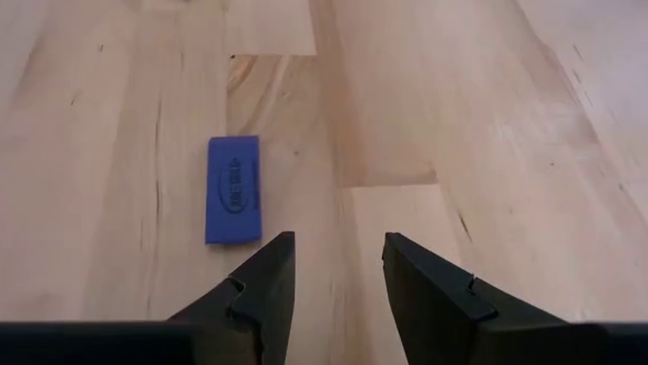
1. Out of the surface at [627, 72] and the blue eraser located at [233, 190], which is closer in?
the blue eraser located at [233, 190]
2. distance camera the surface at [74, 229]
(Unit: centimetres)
12.9cm
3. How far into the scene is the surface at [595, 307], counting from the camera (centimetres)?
14.3cm
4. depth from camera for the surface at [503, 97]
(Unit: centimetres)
19.4cm
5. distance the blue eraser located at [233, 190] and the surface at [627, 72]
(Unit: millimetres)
238mm
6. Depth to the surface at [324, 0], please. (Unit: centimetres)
21.4cm
